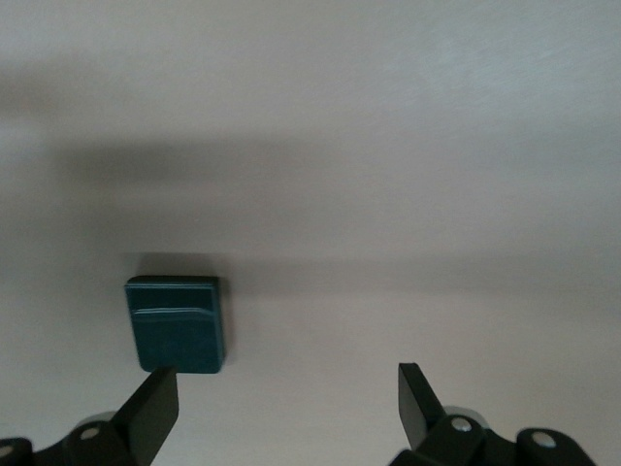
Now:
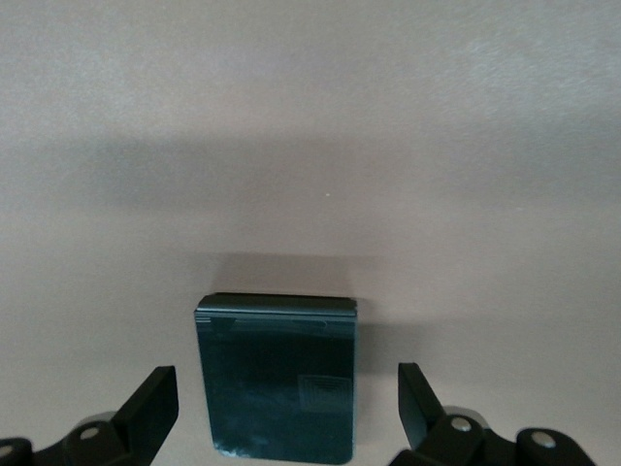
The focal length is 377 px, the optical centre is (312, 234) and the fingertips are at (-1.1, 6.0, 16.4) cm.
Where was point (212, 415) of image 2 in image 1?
[138, 347]
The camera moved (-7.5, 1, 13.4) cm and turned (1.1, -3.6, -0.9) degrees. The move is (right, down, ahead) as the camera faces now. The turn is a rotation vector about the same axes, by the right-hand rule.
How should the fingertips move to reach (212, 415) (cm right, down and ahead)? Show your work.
Same point in image 1: (138, 347)
Lens distortion: small
Without the rotation = (138, 347) rotated by (-1.1, 3.6, 0.9) degrees = (163, 349)
Parallax in y = 349 − 415 = -66 px
Pixels from centre = 349 − 234 = 115 px
Depth = (focal length × move down − pixels from centre × move ahead) / parallax = (377 × 1 − 115 × 13.4) / (-66) = (377 − 1541) / (-66) = -1164 / (-66) = 17.6 cm
Right of the camera = (x − centre x) × depth / focal length = (212 − 312) × 17.6 / 377 = -4.7 cm
Down from the camera = (y − centre y) × depth / focal length = (415 − 234) × 17.6 / 377 = 8.4 cm
From the fingertips = (right, down, depth) − fingertips = (-4.7, 8.4, 17.6) − (-1.1, 6.0, 16.4) = (-3.6, 2.4, 1.2) cm
Would the fingertips close on that exact spot? no
